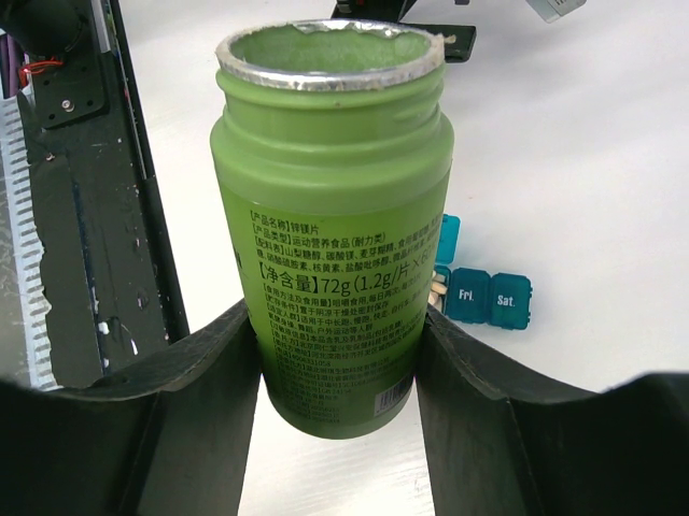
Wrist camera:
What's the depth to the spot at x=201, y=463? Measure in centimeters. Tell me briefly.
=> Estimated at 8.3 cm.
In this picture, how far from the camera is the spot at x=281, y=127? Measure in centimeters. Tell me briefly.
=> 6.6 cm, roughly.
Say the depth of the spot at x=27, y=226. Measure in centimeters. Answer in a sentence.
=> It's 38.8 cm away.
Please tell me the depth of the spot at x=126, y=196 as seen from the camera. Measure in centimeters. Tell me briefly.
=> Maybe 38.5 cm.
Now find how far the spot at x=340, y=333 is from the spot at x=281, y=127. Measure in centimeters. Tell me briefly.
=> Somewhere around 4.6 cm.
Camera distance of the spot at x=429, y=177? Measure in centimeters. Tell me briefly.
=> Around 7.7 cm.
